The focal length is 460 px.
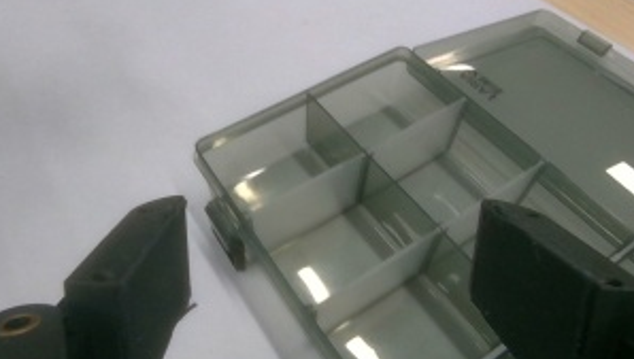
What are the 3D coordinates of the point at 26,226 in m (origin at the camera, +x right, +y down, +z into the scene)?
(-0.151, 0.024, 0.230)

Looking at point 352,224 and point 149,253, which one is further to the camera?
point 352,224

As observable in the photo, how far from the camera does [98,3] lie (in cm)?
34.4

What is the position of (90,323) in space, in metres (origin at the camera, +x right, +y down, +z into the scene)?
(-0.033, 0.021, 0.065)

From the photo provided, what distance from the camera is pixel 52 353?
5.6cm

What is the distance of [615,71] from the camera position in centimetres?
30.4

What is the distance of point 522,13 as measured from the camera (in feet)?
1.152

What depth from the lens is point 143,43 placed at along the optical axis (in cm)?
31.9

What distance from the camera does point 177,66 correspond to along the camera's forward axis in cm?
30.5

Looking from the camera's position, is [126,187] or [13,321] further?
[126,187]

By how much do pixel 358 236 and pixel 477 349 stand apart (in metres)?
0.073

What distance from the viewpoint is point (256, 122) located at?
226mm

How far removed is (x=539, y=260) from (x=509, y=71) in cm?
25.1

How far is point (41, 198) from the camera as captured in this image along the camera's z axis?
9.45 inches

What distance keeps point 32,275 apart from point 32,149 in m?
0.084

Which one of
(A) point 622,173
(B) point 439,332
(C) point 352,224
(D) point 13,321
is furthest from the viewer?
(A) point 622,173

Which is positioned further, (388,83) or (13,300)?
(388,83)

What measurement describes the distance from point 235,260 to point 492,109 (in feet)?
0.583

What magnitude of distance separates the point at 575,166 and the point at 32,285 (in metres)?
0.289

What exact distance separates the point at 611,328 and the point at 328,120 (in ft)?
0.558

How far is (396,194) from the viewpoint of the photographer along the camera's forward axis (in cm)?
20.7

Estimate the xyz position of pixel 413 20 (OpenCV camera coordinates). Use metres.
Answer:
(0.069, -0.115, 0.342)

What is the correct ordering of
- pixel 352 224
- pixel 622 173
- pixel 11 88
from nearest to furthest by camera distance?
pixel 352 224 → pixel 622 173 → pixel 11 88
